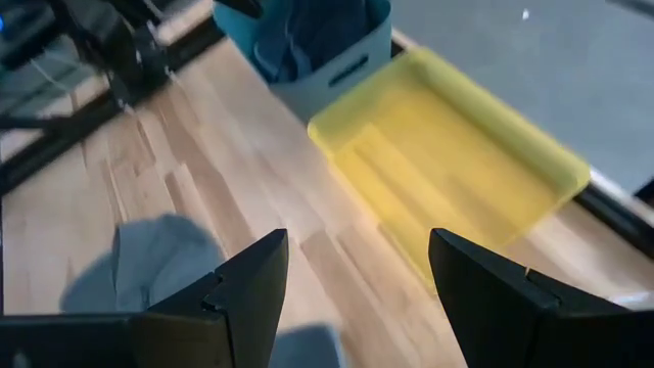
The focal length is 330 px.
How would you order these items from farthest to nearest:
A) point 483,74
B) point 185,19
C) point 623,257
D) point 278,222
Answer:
point 483,74, point 185,19, point 278,222, point 623,257

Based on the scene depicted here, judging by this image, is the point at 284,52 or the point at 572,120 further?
the point at 572,120

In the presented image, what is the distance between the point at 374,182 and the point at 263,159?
18.1cm

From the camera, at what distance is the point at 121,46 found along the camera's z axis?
1.929ft

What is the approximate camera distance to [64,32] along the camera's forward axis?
0.532 meters

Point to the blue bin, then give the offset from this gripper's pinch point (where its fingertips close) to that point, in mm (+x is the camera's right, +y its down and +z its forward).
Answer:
[337, 72], offset (-6, -155, 293)

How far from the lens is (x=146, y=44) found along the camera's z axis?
0.680m

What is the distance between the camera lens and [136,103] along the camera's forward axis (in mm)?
664

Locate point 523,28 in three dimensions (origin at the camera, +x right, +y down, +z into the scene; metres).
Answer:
(0.897, -0.740, 1.556)

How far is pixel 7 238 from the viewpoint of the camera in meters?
0.604

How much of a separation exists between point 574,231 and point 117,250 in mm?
530

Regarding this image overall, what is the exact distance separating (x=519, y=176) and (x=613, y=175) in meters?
1.080

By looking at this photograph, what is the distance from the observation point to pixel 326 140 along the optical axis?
457 mm

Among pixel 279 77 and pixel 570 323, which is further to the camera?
pixel 279 77

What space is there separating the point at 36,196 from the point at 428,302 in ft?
2.419

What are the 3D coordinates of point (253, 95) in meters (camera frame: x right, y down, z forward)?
(-0.140, -0.157, 0.585)

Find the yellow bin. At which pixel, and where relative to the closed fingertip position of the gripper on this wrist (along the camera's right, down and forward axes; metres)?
[450,174], offset (0.135, -0.032, 0.306)

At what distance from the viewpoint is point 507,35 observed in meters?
1.569

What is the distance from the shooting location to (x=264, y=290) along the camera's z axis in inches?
3.08
